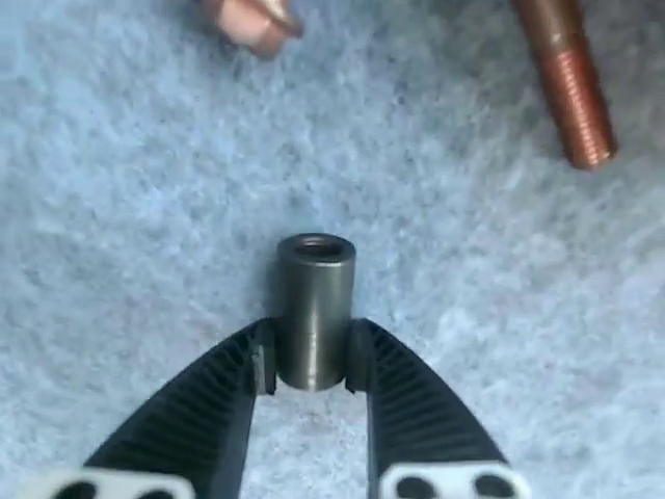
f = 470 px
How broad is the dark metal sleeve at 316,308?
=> 1.6 centimetres
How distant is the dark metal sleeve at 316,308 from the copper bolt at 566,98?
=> 6.6 centimetres
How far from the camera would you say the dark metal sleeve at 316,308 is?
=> 10.2 centimetres
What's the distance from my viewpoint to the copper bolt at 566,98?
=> 9.1 centimetres
